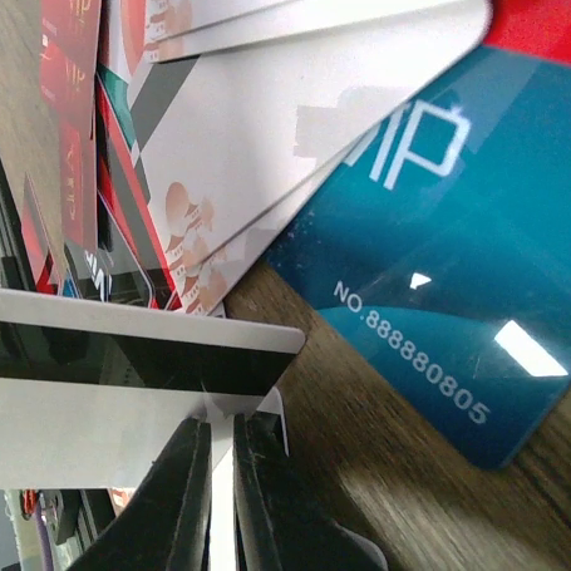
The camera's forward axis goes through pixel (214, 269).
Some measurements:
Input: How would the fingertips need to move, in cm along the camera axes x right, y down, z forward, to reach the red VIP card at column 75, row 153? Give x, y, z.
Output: [-5.3, -7.8, 8.7]
